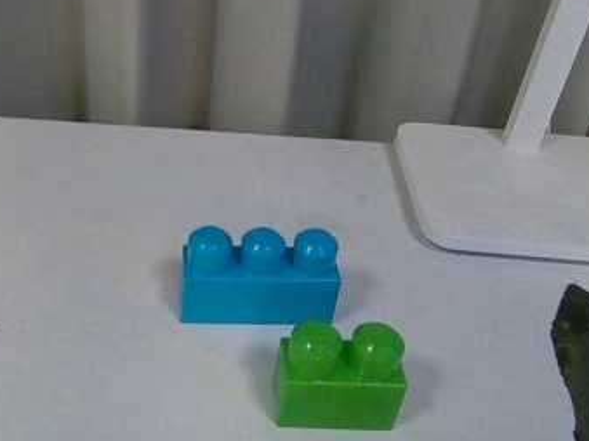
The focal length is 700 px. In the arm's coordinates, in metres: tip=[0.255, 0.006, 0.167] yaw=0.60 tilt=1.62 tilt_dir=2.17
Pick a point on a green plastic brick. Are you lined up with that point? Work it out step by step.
Green plastic brick: at (332, 382)
Where the gripper would land if lowered vertically: below the image
Offset right in the image ≈ 0.066 m
Offset up in the image ≈ 0.185 m
Image right, in the arm's axes = (cos(yaw), sin(yaw)) = (cos(0.60), sin(0.60)) = (0.825, 0.565)
Image up, in the arm's axes = (-sin(yaw), cos(yaw)) = (-0.565, 0.825)
Move = offset right × image right + offset up × image up = 0.066 × (0.825, 0.565) + 0.185 × (-0.565, 0.825) = (-0.050, 0.190) m
Target = tip + move = (0.255, 0.006) + (-0.050, 0.190) = (0.205, 0.196) m
Distance to move = √((-0.050)² + 0.190²) = 0.196 m
Lined up (within 0.02 m)? 0.196 ≥ 0.02, so no
